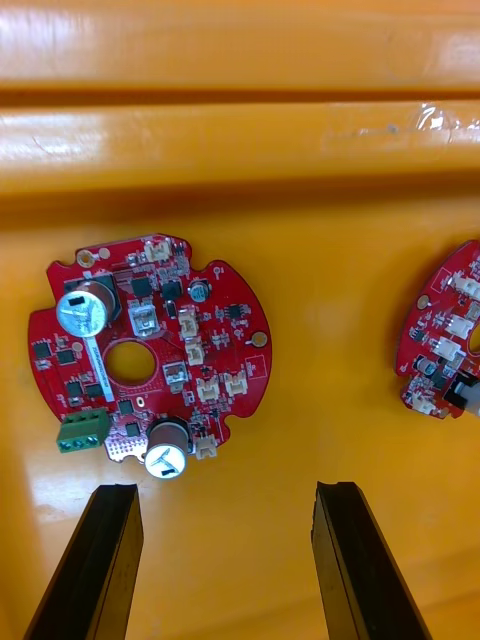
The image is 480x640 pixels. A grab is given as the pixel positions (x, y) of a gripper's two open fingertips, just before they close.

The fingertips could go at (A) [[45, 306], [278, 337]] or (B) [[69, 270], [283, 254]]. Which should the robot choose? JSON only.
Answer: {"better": "A", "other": "slips"}

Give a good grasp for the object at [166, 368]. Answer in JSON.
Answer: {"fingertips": [[56, 394], [277, 376]]}

